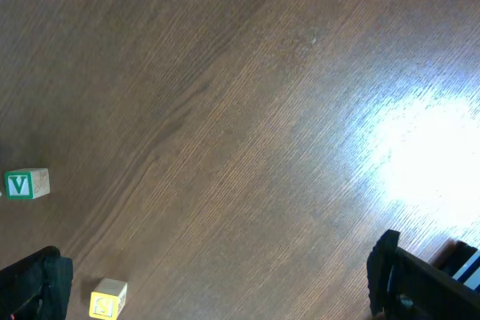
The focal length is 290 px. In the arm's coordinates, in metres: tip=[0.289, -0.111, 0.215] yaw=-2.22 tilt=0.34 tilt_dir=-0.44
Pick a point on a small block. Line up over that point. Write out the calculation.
Small block: at (109, 293)
Spot straight below the gripper: (219, 171)
Offset right in the image ≈ -0.117 m
Offset up in the image ≈ -0.134 m
Image right, in the arm's axes = (cos(yaw), sin(yaw)) = (cos(-2.22), sin(-2.22)) = (-0.605, -0.797)
Image up, in the arm's axes = (-sin(yaw), cos(yaw)) = (0.797, -0.605)
Move = offset right × image right + offset up × image up = -0.117 × (-0.605, -0.797) + (-0.134) × (0.797, -0.605) = (-0.036, 0.174) m
New position = tip + move = (0.289, -0.111) + (-0.036, 0.174) = (0.253, 0.063) m
Distance to move = √((-0.036)² + 0.174²) = 0.178 m
Already lined up (within 0.02 m)? 0.178 ≥ 0.02, so no
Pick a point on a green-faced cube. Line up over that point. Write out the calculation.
Green-faced cube: at (26, 180)
Spot straight below the gripper: (219, 171)
Offset right in the image ≈ -0.203 m
Offset up in the image ≈ -0.010 m
Image right, in the arm's axes = (cos(yaw), sin(yaw)) = (cos(-2.22), sin(-2.22)) = (-0.605, -0.797)
Image up, in the arm's axes = (-sin(yaw), cos(yaw)) = (0.797, -0.605)
Move = offset right × image right + offset up × image up = -0.203 × (-0.605, -0.797) + (-0.010) × (0.797, -0.605) = (0.115, 0.168) m
New position = tip + move = (0.289, -0.111) + (0.115, 0.168) = (0.404, 0.057) m
Distance to move = √(0.115² + 0.168²) = 0.204 m
Already lined up (within 0.02 m)? 0.204 ≥ 0.02, so no
